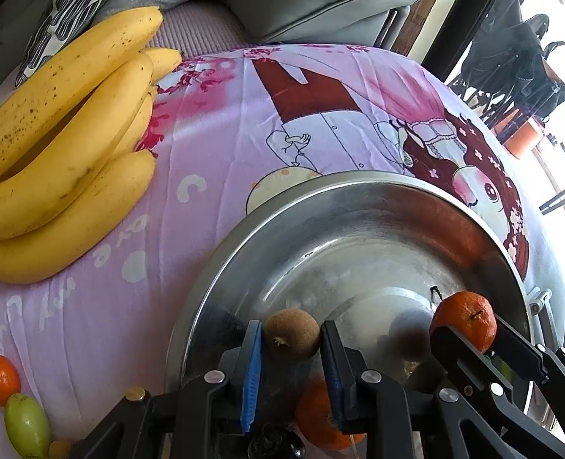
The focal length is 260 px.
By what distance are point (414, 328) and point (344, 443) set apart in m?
0.085

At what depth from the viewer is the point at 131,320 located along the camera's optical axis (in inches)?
4.70

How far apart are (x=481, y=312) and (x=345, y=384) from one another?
0.302 feet

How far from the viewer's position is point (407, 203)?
0.147 metres

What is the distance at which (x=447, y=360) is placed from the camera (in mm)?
96

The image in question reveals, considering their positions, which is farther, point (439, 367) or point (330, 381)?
point (439, 367)

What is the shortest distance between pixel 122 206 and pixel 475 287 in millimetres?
249

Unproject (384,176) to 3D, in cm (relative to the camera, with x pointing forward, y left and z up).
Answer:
(13.9, -5.8, 3.2)

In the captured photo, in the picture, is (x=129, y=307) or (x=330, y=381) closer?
(x=330, y=381)

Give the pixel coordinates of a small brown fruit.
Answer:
(291, 333)

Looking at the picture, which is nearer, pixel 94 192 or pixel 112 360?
pixel 112 360

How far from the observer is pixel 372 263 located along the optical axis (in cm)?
15.1

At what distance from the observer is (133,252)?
137 millimetres

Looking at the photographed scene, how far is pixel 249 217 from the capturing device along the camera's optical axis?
119mm

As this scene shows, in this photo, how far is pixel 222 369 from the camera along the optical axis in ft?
0.267

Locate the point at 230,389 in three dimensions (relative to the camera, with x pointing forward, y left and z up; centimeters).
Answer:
(7.0, 1.7, -5.0)

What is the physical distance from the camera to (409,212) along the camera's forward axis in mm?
150

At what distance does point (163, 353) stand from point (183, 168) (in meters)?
0.120
